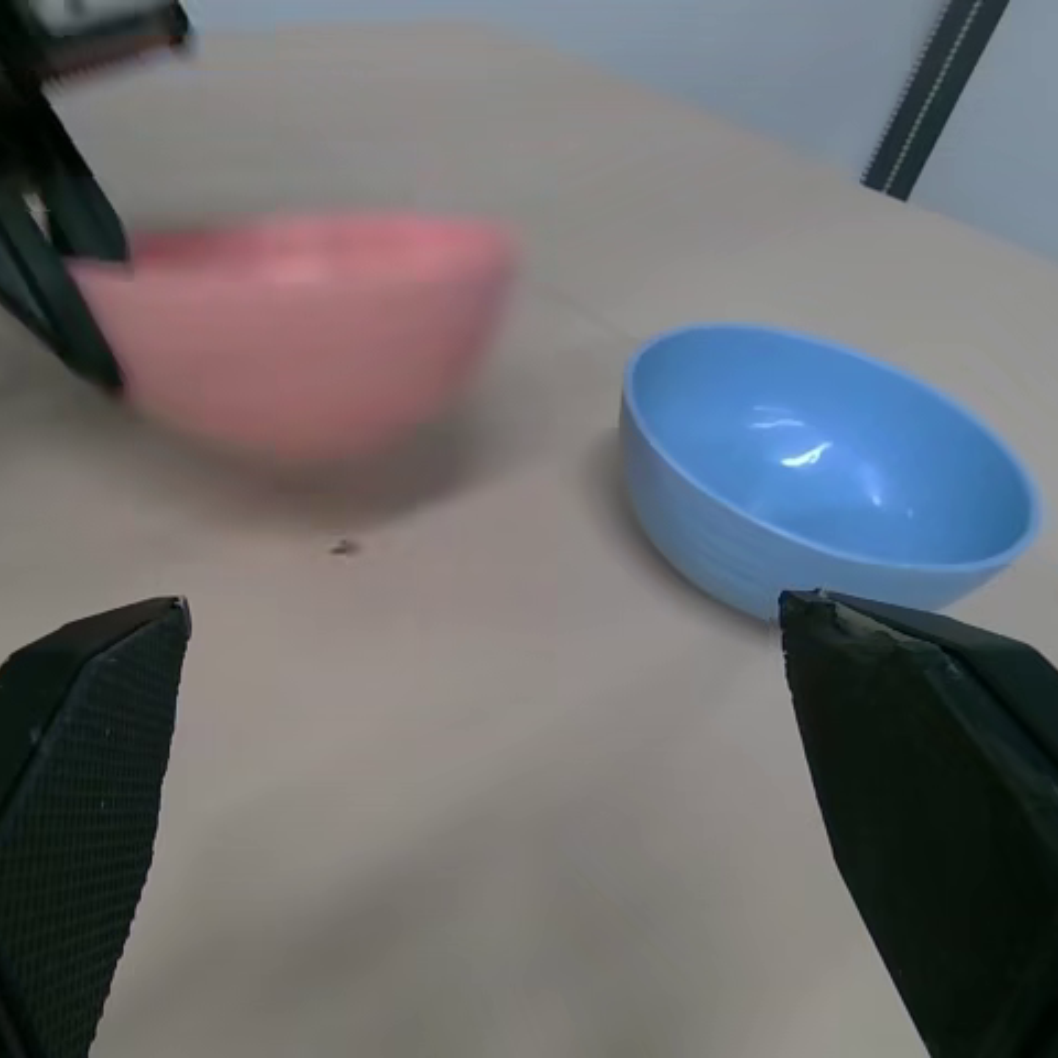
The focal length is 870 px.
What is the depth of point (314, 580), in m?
0.269
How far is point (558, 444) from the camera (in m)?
0.339
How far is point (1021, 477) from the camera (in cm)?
27.2
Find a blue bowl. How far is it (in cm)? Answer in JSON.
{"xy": [825, 463], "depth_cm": 32.8}
